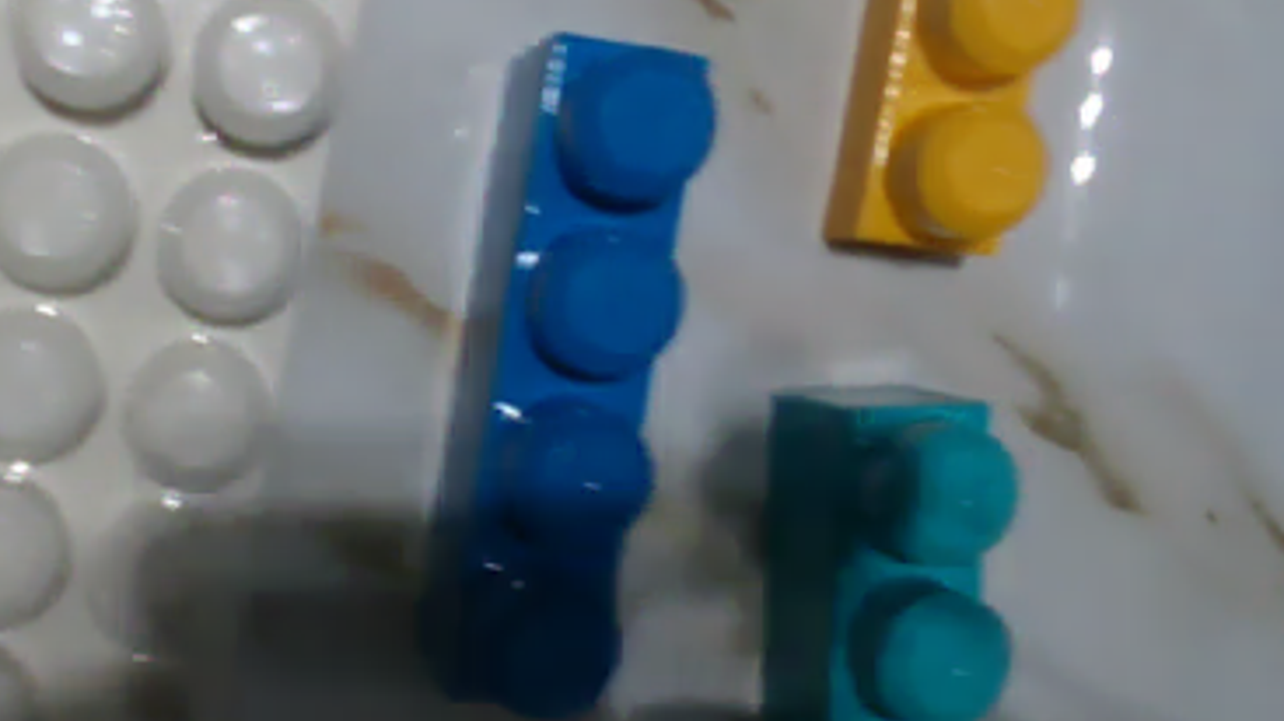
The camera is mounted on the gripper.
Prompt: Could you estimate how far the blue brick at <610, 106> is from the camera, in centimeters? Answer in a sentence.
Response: The range from the camera to the blue brick at <610, 106> is 27.2 cm.

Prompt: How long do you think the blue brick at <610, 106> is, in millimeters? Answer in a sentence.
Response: Tip to tip, the blue brick at <610, 106> measures about 119 mm.

